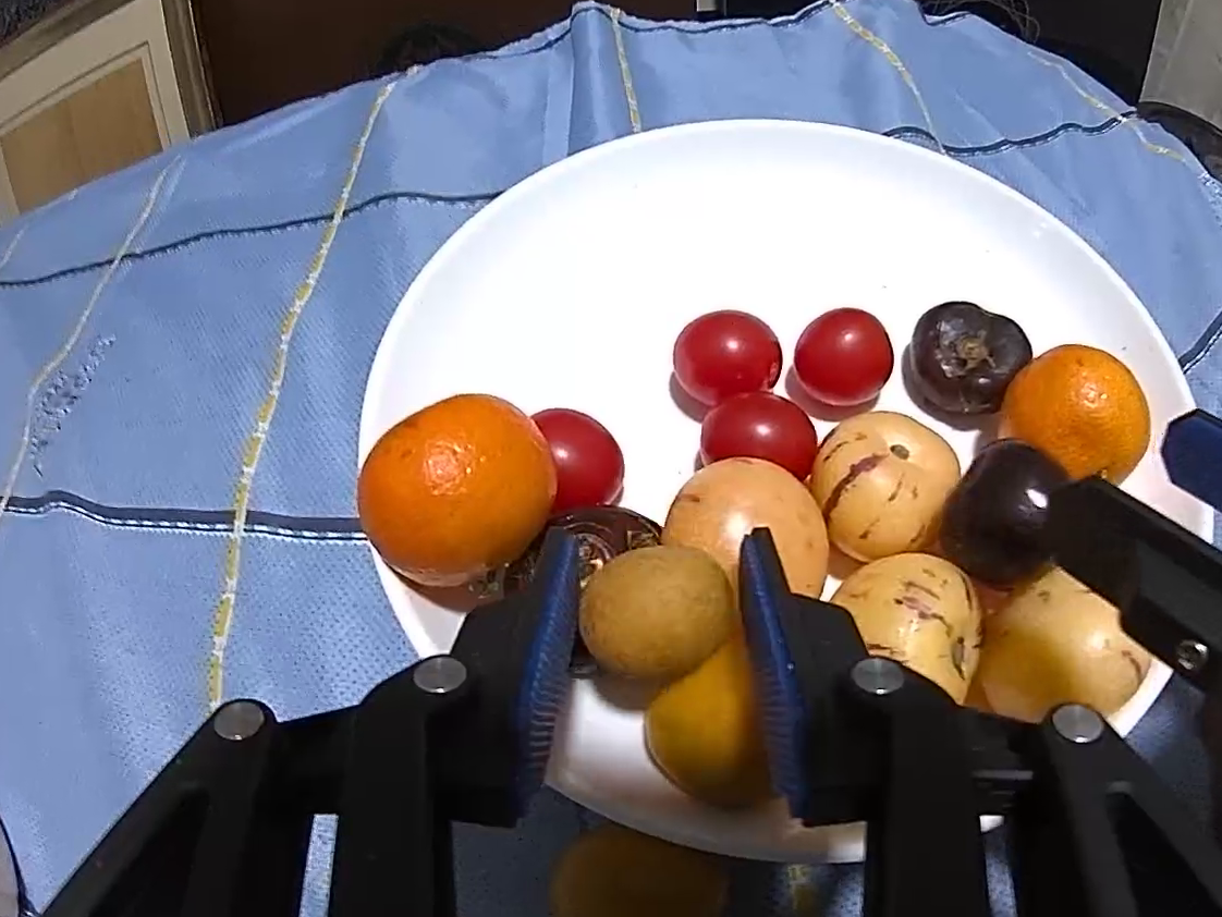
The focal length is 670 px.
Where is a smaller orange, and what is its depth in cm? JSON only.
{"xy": [1075, 412], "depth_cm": 15.2}
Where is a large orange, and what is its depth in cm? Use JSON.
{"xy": [454, 488], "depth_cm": 13.2}
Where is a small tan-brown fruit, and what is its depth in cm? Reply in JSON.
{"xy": [656, 609], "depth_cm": 11.3}
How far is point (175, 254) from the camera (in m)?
0.286
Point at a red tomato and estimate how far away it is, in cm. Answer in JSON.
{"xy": [584, 456], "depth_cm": 17.0}
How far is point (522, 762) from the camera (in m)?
0.069
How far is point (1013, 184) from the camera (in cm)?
29.3
